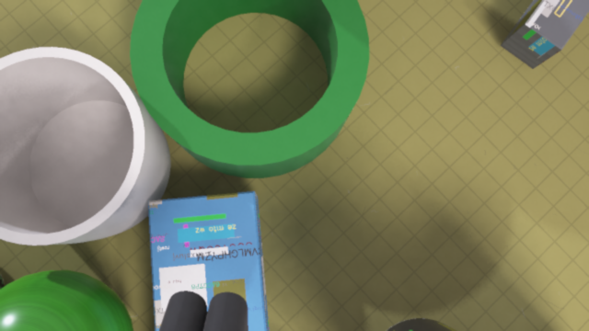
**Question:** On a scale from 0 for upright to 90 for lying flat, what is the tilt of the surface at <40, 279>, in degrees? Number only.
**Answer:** 21

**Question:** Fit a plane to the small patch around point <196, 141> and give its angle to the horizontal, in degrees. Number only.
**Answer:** 0

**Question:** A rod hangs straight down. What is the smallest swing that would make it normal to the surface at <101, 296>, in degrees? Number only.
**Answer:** 77

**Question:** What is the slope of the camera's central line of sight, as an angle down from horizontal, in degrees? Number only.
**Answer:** 82

